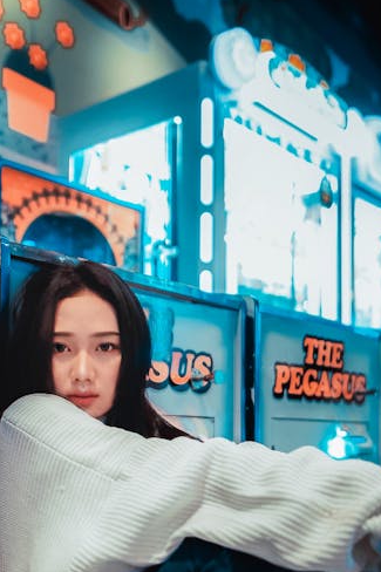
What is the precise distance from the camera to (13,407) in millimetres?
1449

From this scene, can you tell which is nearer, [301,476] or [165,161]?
[301,476]

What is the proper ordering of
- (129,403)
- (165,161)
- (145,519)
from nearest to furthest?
1. (145,519)
2. (129,403)
3. (165,161)

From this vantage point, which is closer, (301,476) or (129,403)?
(301,476)

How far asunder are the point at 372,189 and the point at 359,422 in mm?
2835

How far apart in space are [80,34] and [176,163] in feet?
2.87

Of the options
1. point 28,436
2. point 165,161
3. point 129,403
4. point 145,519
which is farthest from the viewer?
point 165,161

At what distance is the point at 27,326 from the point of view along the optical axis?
1552 millimetres

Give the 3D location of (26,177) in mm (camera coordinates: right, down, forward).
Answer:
(-650, -415, 2926)

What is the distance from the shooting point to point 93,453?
4.09 ft

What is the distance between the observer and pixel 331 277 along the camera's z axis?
497 cm

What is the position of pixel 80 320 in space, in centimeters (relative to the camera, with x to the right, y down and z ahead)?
(-24, 8, 159)

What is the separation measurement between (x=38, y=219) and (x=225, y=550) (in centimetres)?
212

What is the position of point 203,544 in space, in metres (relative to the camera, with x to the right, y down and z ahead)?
(0.02, 0.41, 1.11)

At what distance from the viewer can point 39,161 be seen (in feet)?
11.7

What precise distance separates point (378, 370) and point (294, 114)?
1.96 metres

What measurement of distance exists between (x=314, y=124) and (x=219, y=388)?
9.22ft

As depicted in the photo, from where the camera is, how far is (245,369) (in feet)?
7.67

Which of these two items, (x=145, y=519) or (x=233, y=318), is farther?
(x=233, y=318)

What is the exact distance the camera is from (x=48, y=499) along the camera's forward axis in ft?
4.09

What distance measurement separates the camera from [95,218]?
319 cm

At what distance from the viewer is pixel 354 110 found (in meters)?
5.07

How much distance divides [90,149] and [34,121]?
306 mm
